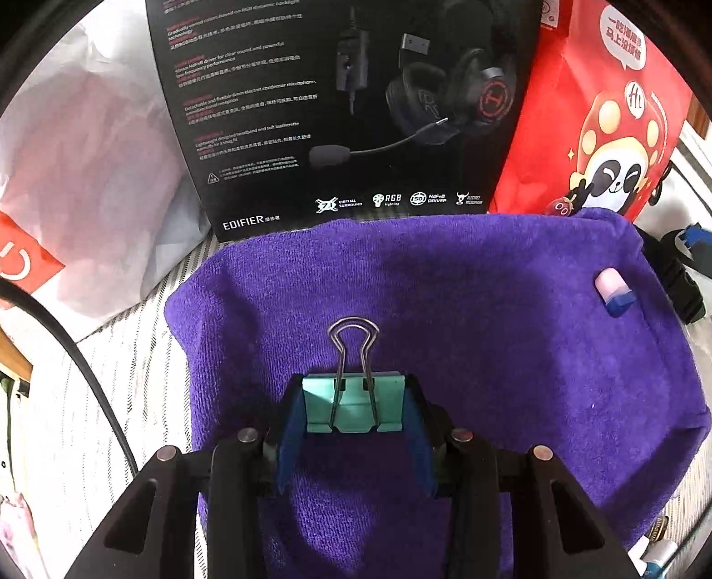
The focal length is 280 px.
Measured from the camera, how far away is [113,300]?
0.426 feet

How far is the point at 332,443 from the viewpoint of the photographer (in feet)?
0.353

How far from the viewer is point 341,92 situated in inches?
4.63

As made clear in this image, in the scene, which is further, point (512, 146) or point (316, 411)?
point (512, 146)

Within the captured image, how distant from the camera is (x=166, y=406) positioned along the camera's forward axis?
11.8cm

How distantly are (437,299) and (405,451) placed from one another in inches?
3.19

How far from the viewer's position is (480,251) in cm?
15.1

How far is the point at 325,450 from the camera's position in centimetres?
10.6

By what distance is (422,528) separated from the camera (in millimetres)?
84

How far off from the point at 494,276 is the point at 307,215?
0.126m

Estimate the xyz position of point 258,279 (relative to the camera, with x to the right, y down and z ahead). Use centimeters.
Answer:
(-4.8, -0.5, 13.1)

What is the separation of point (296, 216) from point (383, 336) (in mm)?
99

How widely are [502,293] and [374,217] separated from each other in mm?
100

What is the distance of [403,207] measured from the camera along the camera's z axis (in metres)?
0.188

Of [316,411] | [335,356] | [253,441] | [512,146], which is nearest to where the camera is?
[253,441]

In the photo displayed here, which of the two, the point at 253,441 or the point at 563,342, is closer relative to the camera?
the point at 253,441

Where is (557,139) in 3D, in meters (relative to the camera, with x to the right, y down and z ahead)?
(0.133, -0.103, 0.129)

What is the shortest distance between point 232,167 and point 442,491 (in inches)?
6.97

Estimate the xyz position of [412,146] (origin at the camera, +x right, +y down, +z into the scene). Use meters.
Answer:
(0.034, -0.086, 0.150)

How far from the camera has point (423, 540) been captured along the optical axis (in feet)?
0.263

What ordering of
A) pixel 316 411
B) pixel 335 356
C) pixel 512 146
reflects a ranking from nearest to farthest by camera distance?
pixel 316 411
pixel 335 356
pixel 512 146

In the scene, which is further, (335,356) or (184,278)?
(184,278)

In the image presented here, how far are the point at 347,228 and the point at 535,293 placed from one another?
0.125 meters
